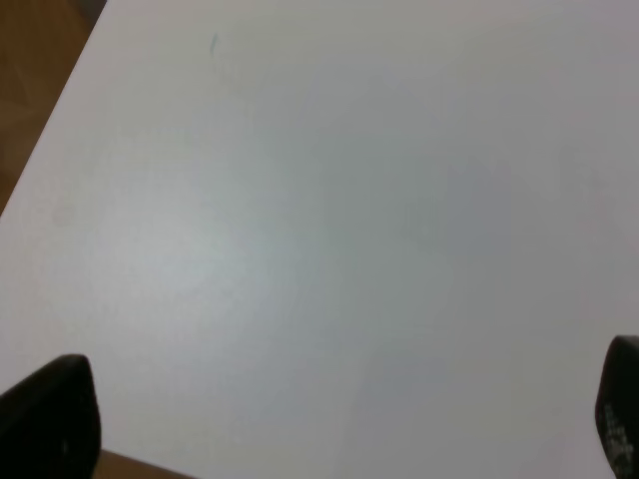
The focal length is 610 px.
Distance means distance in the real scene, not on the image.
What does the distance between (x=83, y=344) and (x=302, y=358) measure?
0.116 meters

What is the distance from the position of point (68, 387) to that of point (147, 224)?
0.830 ft

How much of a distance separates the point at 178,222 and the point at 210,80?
0.308 ft

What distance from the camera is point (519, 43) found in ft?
1.237

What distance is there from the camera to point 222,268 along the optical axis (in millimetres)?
334

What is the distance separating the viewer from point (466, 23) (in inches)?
15.08

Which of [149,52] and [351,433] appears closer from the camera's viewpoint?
[351,433]

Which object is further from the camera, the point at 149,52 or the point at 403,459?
the point at 149,52

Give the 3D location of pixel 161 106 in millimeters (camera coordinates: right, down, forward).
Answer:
(-95, -79, 370)

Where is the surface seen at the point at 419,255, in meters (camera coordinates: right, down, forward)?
(0.056, 0.011, 0.333)

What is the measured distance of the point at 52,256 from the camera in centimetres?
33.9

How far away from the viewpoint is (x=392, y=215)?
34.2 cm

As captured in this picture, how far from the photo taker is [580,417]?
0.304 meters

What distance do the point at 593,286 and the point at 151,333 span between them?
23.6 cm

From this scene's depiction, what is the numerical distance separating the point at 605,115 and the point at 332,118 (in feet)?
0.524

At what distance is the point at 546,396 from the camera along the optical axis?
30.7 cm

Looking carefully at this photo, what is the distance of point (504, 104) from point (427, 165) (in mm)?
62

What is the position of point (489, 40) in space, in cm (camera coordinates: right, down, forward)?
(10.6, -12.1, 37.8)

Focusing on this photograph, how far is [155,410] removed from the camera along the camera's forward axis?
31.0 centimetres

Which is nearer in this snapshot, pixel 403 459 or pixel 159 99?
pixel 403 459

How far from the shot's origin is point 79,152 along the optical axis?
0.360m
